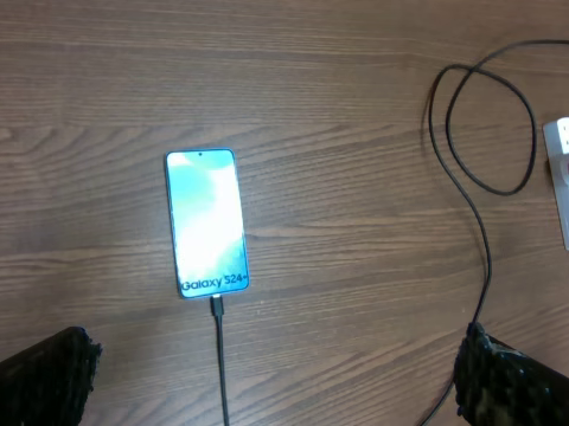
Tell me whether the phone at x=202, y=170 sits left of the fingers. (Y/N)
Y
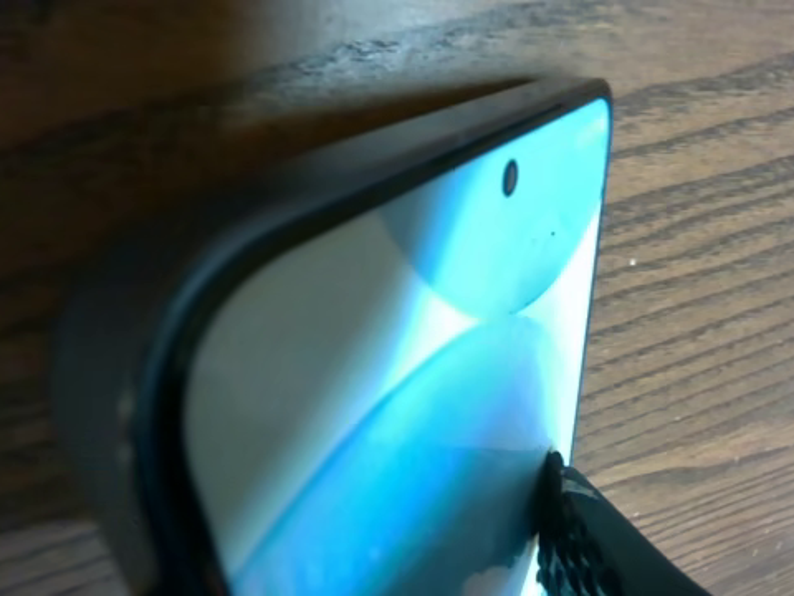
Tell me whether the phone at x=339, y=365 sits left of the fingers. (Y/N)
Y
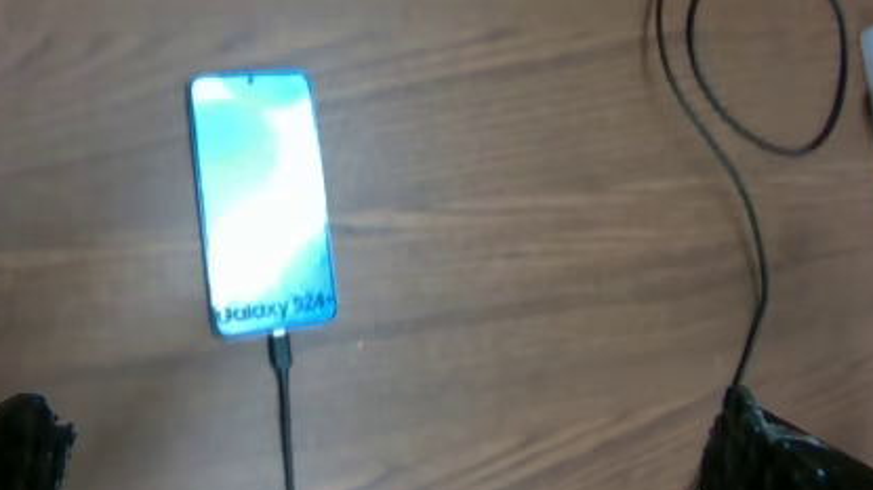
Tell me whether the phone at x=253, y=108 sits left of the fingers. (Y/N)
Y
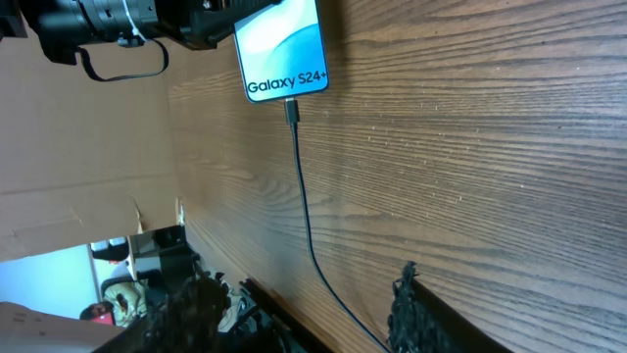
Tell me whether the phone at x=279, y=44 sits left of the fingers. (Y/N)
Y
